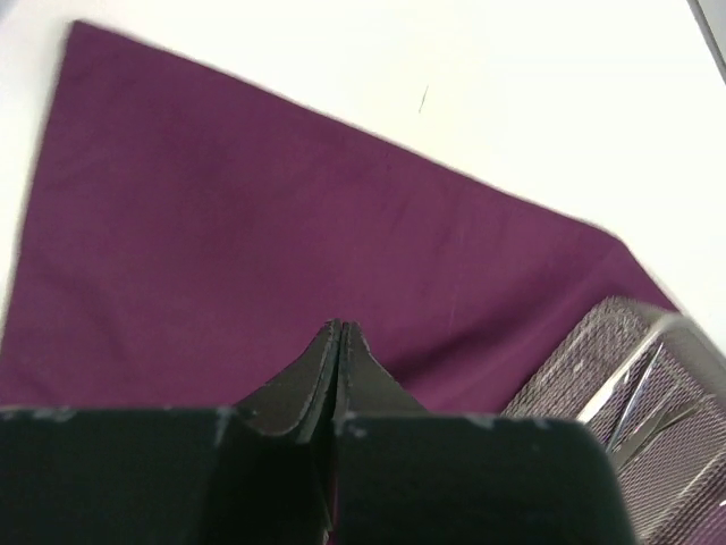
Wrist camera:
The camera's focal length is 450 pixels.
At what distance from the camera does the spot at pixel (111, 57) appear?
[A] 13.2 in
[B] 8.9 in
-> B
Would you say the spot at pixel (408, 199) lies more than 9 in from where the camera is?
[A] Yes
[B] No
-> A
How far away does the spot at pixel (678, 472) sit from the point where this was shot?
[A] 41.8 in
[B] 20.6 in
-> B
I want to know how far the spot at pixel (596, 363) is from the spot at pixel (111, 57).
[A] 47.5 in
[B] 26.4 in
[C] 14.7 in
-> C
Looking at this photo, what's the depth of the spot at pixel (285, 203)?
[A] 10.9 in
[B] 19.0 in
-> A
Depth to the spot at pixel (596, 363), please.
[A] 13.3 in
[B] 27.6 in
-> A
